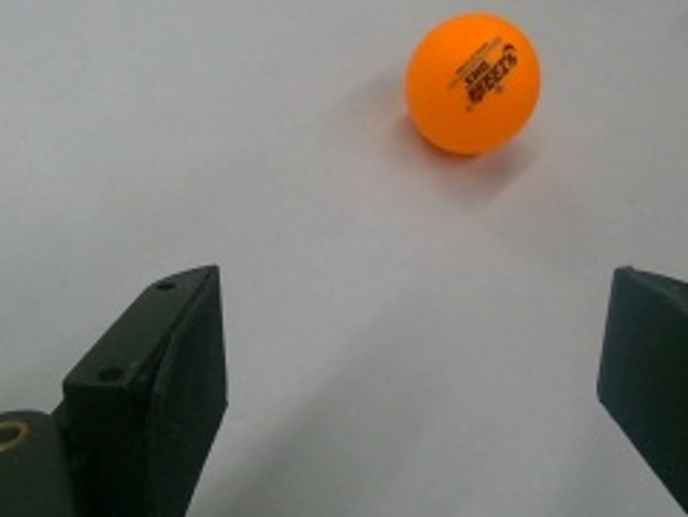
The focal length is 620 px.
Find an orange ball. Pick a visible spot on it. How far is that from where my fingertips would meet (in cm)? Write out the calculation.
Where the fingertips would meet: at (406, 314), depth ~ 11.2 cm
Orange ball: at (475, 67), depth ~ 16.8 cm
Forward = object depth - fingertip depth = 16.8 - 11.2 = 5.6 cm
Right of the fingertips ~ 2.4 cm
Down from the fingertips ~ -6.6 cm
Distance = sqrt(forward**2 + right**2 + down**2) = sqrt(5.6**2 + 2.4**2 + (-6.6)**2) = 9.0 cm
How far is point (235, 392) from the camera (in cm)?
14.4
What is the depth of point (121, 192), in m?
0.169
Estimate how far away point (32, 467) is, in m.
0.062
